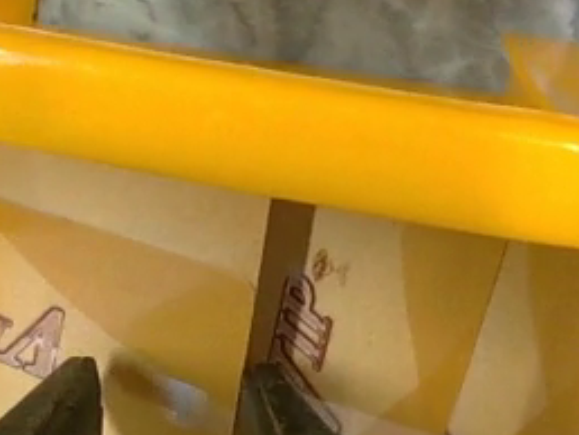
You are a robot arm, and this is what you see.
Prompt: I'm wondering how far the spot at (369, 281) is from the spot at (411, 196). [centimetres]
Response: 6.8

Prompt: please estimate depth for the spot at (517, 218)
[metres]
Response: 0.073

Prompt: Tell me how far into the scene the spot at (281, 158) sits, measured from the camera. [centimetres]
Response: 7.4

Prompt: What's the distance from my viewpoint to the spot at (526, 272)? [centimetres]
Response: 13.6

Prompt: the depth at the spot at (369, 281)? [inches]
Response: 5.5

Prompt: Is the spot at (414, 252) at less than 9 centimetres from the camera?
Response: no

